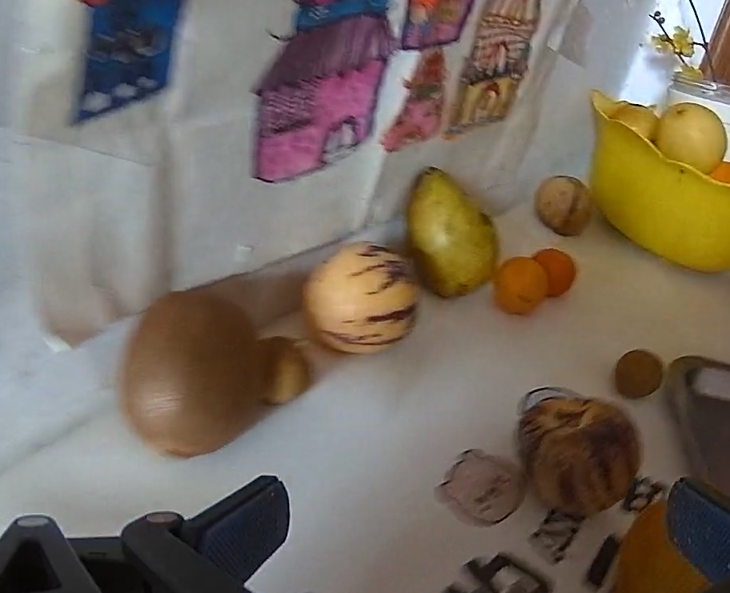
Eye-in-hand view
the mango seen at (649, 576) / the big brown fruit seen at (185, 376) distance (cm) = 17.1
camera depth of the pear seen at (451, 236) (cm) = 32.0
the big brown fruit seen at (185, 376) range from camera (cm) = 20.0
the mango seen at (649, 576)-to-pale striped melon seen at (361, 300) depth gap (cm) = 9.8
the small brown ball seen at (637, 374) camera depth (cm) = 29.2
estimated depth of the small striped fruit seen at (563, 206) (cm) = 44.4
range to pixel (387, 161) (cm) = 30.2
pixel (567, 108) distance from viewpoint (cm) = 46.5
